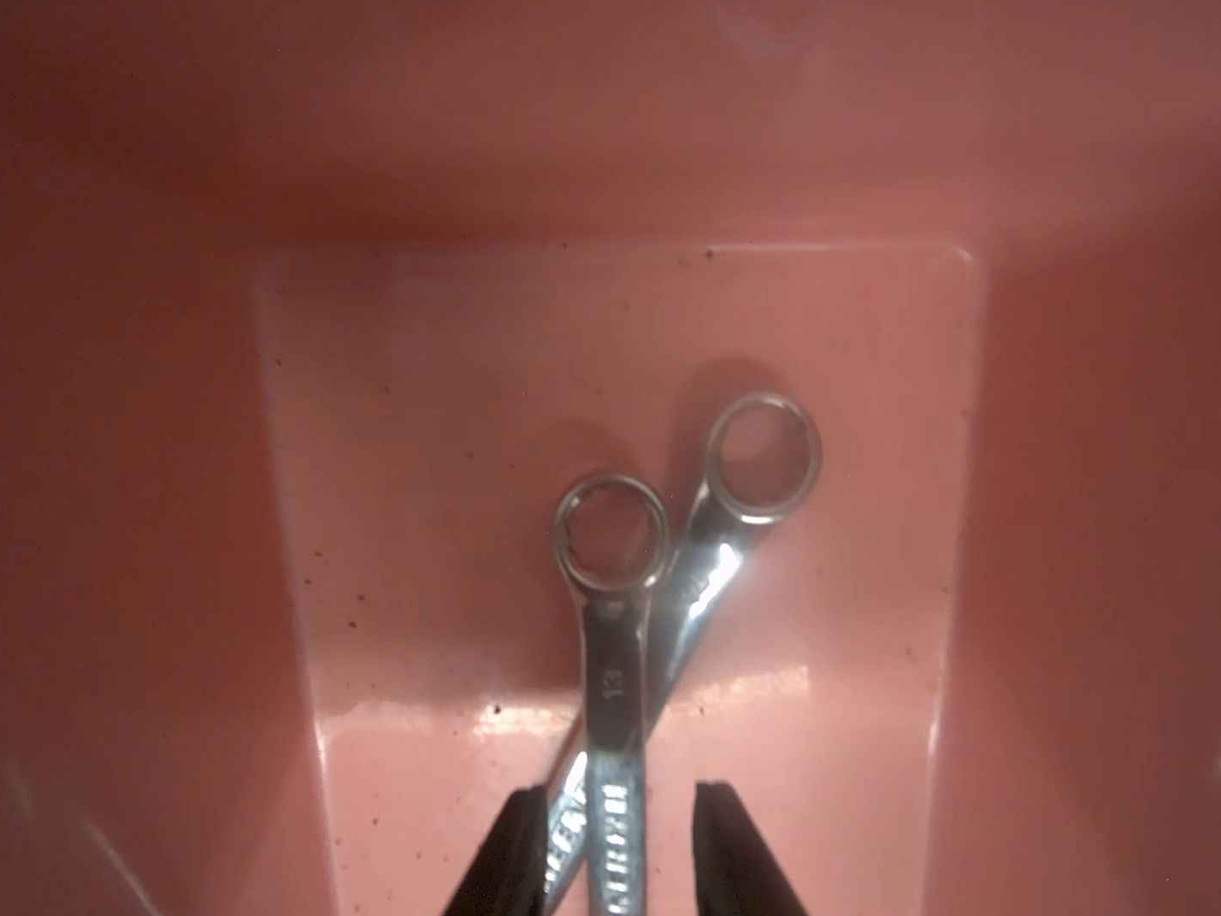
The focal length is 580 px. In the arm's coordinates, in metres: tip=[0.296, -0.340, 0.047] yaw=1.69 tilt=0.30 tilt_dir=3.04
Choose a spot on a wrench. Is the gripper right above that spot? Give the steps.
Wrench: at (610, 661)
Where the gripper would land: (623, 721)
Error right in the picture ≈ -0.002 m
Error up in the picture ≈ 0.011 m
Picture right, in the arm's axes = (cos(yaw), sin(yaw)) = (cos(1.69), sin(1.69)) = (-0.119, 0.993)
Picture up, in the arm's axes = (-sin(yaw), cos(yaw)) = (-0.993, -0.119)
Move = error right * picture right + error up * picture up = -0.002 * (-0.119, 0.993) + 0.011 * (-0.993, -0.119) = (-0.011, -0.003) m
New position = tip + move = (0.296, -0.340) + (-0.011, -0.003) = (0.285, -0.343) m
Length of the move = sqrt((-0.011)^2 + (-0.003)^2) = 0.011 m
Lined up (within 0.02 m)? 0.011 < 0.02, so yes
